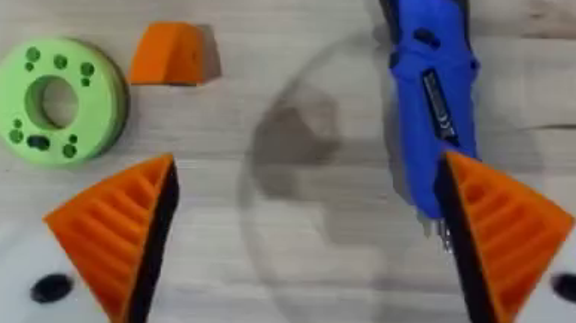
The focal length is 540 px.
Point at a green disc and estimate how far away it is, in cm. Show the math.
Pixel: (45, 60)
Edges: (59, 39), (59, 165)
Span in the image = 165 - 39 = 126 px
True span: about 8.6 cm
Depth = focal length * true span / span in the image = 540 * 8.6 / 126 = 36.9 cm
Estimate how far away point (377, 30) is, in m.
0.371
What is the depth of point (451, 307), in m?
0.386
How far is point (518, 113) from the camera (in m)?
0.371
